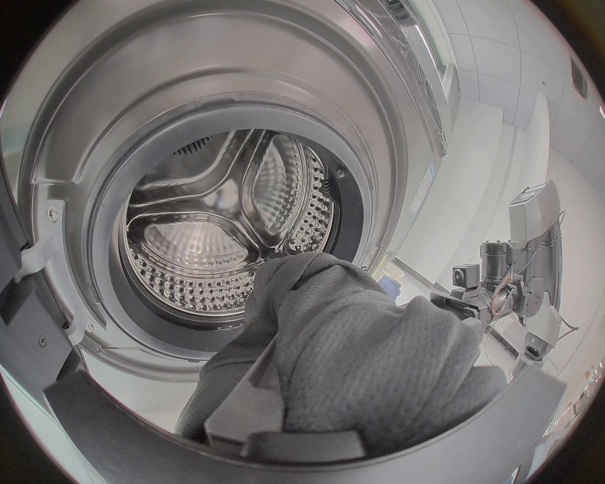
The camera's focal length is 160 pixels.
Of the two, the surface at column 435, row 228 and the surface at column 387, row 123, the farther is the surface at column 435, row 228.
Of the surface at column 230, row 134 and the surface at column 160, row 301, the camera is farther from the surface at column 230, row 134.
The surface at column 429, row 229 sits 1853 mm from the camera.
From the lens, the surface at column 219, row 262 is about 429 mm away.
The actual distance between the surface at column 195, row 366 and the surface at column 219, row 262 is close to 288 mm.
